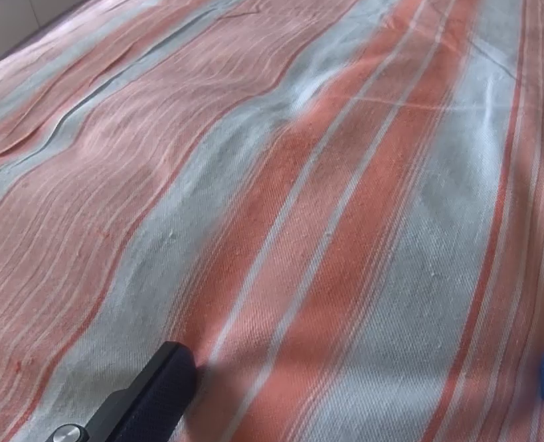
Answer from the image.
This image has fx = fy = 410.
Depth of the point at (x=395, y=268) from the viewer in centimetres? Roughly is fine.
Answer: 12 cm
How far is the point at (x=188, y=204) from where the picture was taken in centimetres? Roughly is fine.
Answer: 15 cm
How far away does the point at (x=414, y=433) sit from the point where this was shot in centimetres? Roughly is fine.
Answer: 9 cm
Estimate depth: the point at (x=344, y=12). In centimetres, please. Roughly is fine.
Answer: 22 cm
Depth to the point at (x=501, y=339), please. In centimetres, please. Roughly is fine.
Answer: 10 cm
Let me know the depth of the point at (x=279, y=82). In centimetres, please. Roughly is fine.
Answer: 18 cm
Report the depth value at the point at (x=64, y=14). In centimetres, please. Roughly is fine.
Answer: 137 cm
